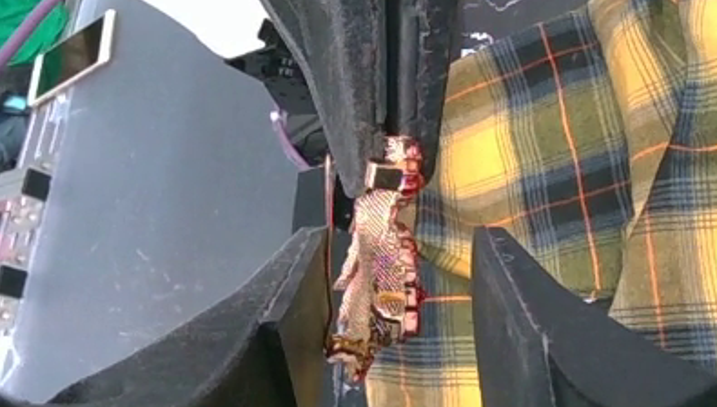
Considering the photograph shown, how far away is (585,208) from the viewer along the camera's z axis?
0.463 meters

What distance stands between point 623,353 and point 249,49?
0.430 m

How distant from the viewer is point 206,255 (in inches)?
26.65

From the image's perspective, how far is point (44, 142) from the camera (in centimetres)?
92.5

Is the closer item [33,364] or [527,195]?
[527,195]

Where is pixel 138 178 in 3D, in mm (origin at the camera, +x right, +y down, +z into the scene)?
(-211, -25, 779)

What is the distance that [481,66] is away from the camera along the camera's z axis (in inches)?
20.82

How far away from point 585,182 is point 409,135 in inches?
13.87

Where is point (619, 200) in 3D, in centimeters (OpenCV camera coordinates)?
(15.3, -0.2, 45.1)

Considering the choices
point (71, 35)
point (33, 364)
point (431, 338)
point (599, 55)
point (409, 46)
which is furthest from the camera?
point (71, 35)

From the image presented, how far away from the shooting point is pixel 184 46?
2.642ft

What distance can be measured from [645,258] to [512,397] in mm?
320

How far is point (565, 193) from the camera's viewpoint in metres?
0.475

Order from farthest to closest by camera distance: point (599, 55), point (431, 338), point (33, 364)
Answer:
point (33, 364) > point (599, 55) > point (431, 338)

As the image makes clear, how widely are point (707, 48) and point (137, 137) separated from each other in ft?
1.885

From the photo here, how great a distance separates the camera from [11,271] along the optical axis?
2.780 feet

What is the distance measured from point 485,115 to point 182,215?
314 millimetres

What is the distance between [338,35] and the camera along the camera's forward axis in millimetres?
135

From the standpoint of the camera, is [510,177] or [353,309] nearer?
[353,309]

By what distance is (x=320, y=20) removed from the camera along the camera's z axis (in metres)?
0.147

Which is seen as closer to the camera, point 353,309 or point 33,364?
point 353,309

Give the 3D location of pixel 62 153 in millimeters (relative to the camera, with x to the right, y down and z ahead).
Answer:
(-325, -57, 888)

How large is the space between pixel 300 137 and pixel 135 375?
564 mm
